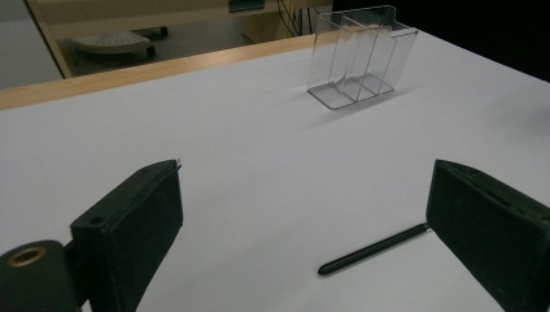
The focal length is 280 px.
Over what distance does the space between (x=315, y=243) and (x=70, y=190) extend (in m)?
0.217

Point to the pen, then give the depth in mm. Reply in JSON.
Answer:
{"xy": [372, 250], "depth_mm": 220}

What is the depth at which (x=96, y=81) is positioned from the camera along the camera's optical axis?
0.413 meters

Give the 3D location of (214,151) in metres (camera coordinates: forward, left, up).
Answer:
(0.295, 0.063, 0.004)

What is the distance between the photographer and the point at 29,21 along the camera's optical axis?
1055mm

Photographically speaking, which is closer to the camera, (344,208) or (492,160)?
(344,208)

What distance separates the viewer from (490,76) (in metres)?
0.476

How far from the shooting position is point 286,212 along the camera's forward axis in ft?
0.800

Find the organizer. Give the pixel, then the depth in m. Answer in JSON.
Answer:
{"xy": [358, 55], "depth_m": 0.323}

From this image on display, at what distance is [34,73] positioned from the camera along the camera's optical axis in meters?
1.152

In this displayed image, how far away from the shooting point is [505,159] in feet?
1.041

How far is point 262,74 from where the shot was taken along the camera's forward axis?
0.425 m

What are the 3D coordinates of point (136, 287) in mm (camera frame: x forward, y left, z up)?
(67, 33, -32)

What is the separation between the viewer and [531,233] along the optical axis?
0.061 m

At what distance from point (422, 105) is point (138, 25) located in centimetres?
133.7

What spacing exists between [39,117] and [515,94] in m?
0.651

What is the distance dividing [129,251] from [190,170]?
0.214 metres

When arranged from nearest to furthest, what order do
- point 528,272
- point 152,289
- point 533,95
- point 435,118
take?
point 528,272 → point 152,289 → point 435,118 → point 533,95

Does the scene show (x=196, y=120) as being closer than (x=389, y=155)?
No
